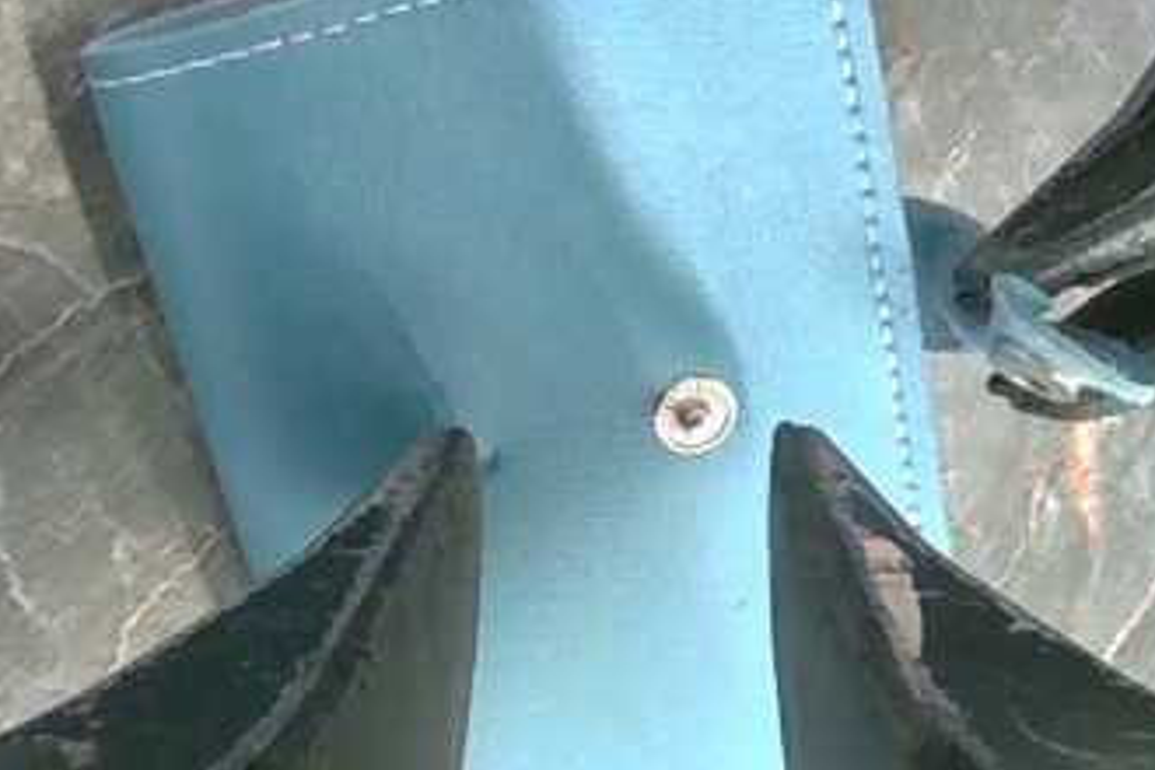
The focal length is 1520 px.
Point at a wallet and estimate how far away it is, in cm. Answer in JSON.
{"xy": [505, 155], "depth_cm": 13.8}
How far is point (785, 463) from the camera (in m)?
0.131
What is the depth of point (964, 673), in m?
0.085
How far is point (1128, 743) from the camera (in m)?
0.074
